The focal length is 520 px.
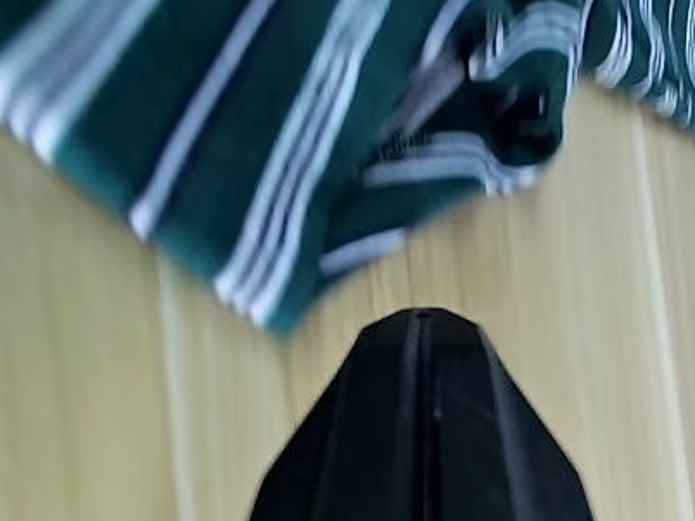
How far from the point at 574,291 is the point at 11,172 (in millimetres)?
174

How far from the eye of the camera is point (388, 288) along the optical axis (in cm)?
14.9

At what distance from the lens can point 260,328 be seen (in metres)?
0.134

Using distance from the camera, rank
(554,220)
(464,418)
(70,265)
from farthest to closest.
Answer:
(554,220) → (70,265) → (464,418)

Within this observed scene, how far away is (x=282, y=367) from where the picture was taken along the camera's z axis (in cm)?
13.7

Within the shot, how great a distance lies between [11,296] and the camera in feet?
0.373

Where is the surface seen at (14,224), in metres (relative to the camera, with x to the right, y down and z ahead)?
(-0.070, -0.007, 0.115)

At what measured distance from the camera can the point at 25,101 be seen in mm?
112

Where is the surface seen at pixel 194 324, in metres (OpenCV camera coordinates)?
(-0.036, 0.015, 0.127)

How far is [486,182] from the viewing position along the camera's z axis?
16.3cm

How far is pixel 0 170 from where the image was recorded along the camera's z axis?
0.116 meters

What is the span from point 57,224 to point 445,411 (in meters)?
0.096

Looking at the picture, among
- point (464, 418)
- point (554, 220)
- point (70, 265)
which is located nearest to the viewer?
point (464, 418)

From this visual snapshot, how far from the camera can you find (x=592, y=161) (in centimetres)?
20.1

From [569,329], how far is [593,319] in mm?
15

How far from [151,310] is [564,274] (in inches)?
5.50

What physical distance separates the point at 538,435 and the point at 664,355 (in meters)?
0.185

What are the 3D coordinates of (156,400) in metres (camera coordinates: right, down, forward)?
(-0.044, 0.033, 0.123)

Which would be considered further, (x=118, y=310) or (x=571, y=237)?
(x=571, y=237)

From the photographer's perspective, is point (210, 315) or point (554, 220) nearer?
point (210, 315)

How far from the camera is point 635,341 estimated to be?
0.668ft
